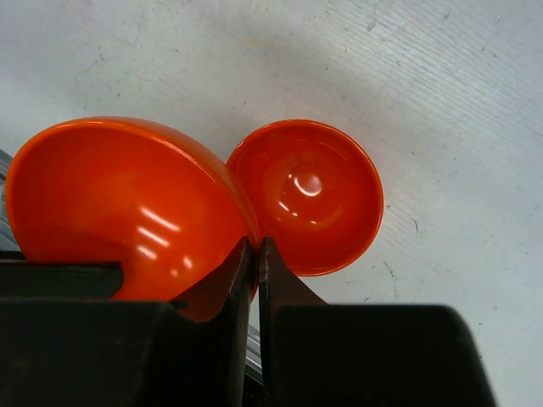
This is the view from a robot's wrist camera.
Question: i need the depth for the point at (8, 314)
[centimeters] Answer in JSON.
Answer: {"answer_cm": 3.4}

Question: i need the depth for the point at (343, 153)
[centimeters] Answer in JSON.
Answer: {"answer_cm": 22.0}

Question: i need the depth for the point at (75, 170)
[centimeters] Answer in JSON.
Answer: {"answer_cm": 15.2}

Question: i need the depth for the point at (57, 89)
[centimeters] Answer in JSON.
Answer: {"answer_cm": 31.4}

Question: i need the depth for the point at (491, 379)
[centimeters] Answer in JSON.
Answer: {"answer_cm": 29.2}

